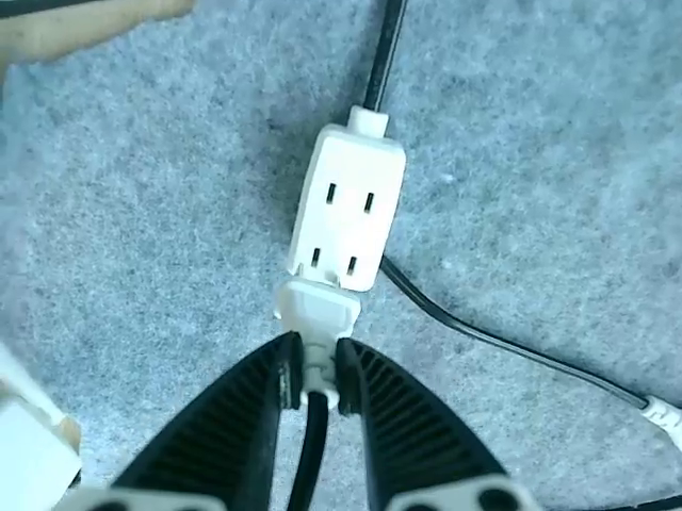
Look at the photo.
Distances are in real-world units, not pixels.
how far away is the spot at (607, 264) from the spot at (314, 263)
10.4 centimeters
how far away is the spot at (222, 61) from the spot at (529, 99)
9.5 centimeters
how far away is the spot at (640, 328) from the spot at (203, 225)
16.6 centimeters
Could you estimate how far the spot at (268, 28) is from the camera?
14.3 centimeters
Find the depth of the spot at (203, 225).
17.1 centimeters
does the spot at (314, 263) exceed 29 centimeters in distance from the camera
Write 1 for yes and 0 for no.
0
